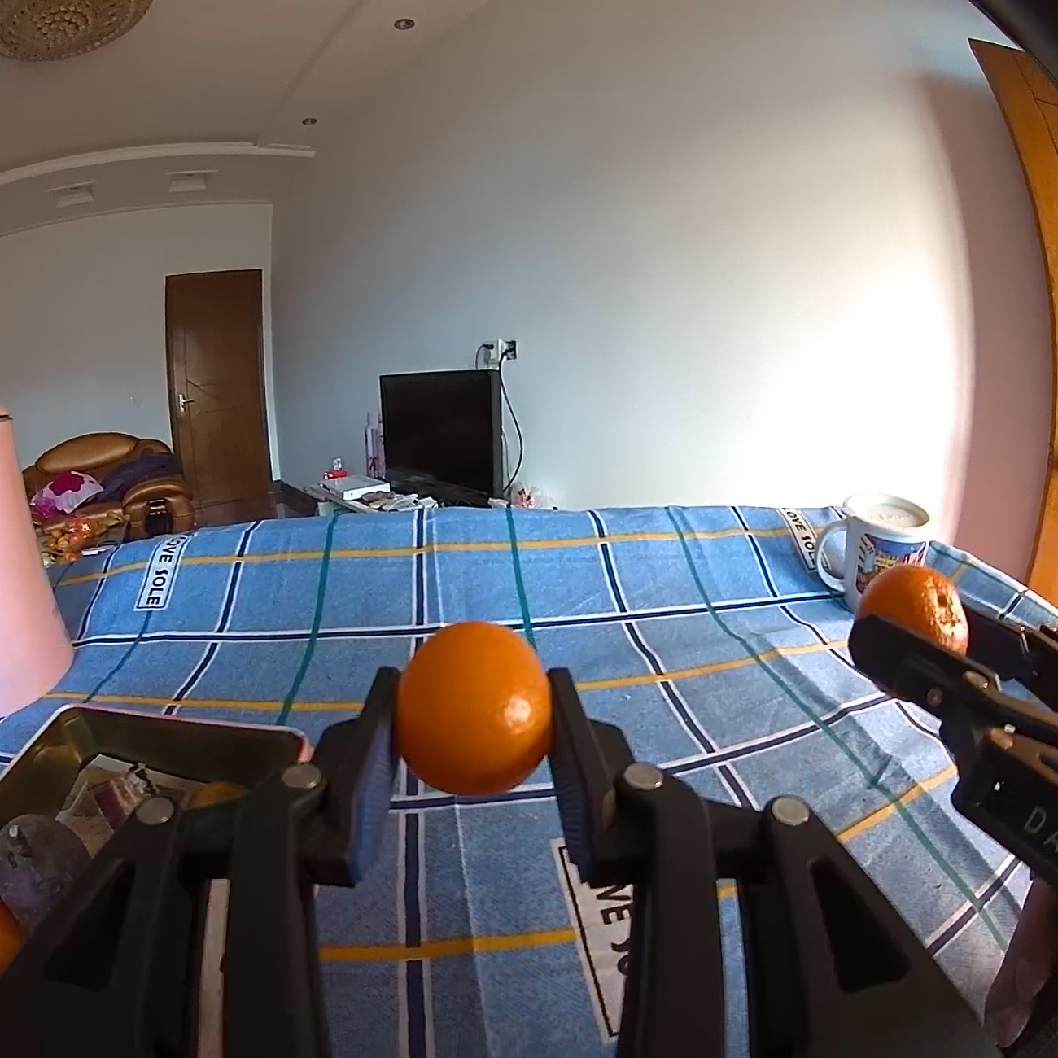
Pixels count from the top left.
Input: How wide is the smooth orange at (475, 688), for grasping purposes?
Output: 0.032 m
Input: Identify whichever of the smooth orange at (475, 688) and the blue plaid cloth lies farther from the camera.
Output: The blue plaid cloth
